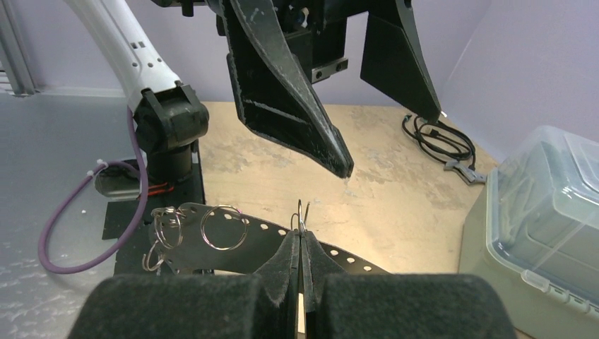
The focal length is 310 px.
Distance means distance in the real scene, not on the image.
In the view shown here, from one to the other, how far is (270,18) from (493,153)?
0.827m

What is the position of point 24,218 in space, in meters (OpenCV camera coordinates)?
(-0.356, 0.057, 0.384)

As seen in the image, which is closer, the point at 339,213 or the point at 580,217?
the point at 580,217

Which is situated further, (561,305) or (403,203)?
(403,203)

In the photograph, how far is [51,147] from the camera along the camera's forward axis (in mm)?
487

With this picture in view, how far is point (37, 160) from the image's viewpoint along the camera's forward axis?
460mm

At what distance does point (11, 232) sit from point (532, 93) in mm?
982

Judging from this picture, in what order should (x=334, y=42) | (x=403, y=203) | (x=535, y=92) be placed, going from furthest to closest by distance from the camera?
(x=535, y=92) → (x=403, y=203) → (x=334, y=42)

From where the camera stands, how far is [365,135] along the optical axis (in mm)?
727

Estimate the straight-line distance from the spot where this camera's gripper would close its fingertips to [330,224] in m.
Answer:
0.347

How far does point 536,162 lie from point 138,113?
1.699ft

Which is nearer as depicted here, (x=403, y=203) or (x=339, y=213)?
(x=339, y=213)

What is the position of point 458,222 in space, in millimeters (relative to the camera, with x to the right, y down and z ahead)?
(278, 88, 556)

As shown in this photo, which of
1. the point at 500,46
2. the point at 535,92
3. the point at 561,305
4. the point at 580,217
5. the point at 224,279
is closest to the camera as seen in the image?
the point at 224,279

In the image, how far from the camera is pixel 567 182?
309mm

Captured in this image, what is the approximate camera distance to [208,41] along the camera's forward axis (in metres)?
0.639

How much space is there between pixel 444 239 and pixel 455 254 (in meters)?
0.029

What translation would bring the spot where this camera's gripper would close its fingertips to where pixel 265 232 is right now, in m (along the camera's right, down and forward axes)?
(-0.018, 0.003, 0.005)

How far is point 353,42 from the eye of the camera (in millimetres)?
744

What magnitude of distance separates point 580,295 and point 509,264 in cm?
7.3

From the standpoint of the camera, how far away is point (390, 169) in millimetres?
643

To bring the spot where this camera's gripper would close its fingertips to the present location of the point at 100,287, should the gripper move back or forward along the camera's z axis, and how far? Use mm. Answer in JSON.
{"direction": "back", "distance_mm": 114}

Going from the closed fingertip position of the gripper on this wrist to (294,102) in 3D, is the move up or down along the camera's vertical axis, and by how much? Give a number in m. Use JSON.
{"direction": "up", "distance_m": 0.064}

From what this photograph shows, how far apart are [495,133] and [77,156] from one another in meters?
0.921

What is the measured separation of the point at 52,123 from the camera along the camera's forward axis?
532mm

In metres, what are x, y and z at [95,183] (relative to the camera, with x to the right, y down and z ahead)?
(-0.310, 0.014, 0.447)

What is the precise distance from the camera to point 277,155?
0.600 m
